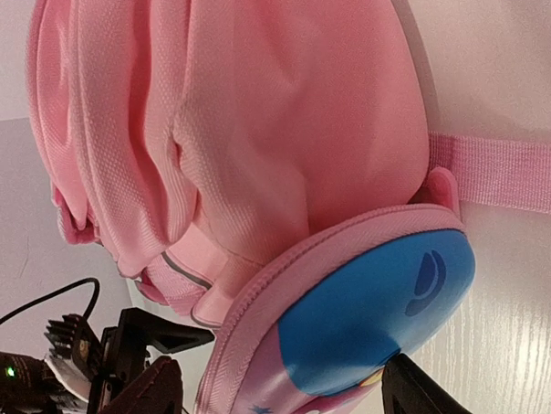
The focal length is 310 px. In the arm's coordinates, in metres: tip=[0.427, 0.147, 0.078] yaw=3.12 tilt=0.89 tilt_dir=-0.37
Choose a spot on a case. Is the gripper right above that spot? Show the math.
Case: at (365, 313)
Where the gripper would land: (292, 371)
Gap right in the image ~ 0.017 m
Gap up in the image ~ 0.023 m
Image right, in the arm's axes = (cos(yaw), sin(yaw)) = (cos(3.12), sin(3.12)) = (-1.000, 0.022)
Image up, in the arm's axes = (-sin(yaw), cos(yaw)) = (-0.022, -1.000)
Move = gap right * image right + gap up * image up = 0.017 * (-1.000, 0.022) + 0.023 * (-0.022, -1.000) = (-0.018, -0.023) m
Goal = tip + move = (0.427, 0.147) + (-0.018, -0.023) = (0.409, 0.124) m
Length of the move = sqrt((-0.018)**2 + (-0.023)**2) = 0.029 m
Lined up (within 0.02 m)? 0.029 >= 0.02, so no
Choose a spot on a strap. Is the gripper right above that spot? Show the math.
Strap: at (521, 176)
Where the gripper would land: (292, 371)
Gap right in the image ~ 0.046 m
Gap up in the image ~ 0.063 m
Image right, in the arm's axes = (cos(yaw), sin(yaw)) = (cos(3.12), sin(3.12)) = (-1.000, 0.022)
Image up, in the arm's axes = (-sin(yaw), cos(yaw)) = (-0.022, -1.000)
Move = gap right * image right + gap up * image up = 0.046 * (-1.000, 0.022) + 0.063 * (-0.022, -1.000) = (-0.047, -0.062) m
Goal = tip + move = (0.427, 0.147) + (-0.047, -0.062) = (0.380, 0.085) m
Length of the move = sqrt((-0.047)**2 + (-0.062)**2) = 0.078 m
Lined up (within 0.02 m)? 0.078 >= 0.02, so no
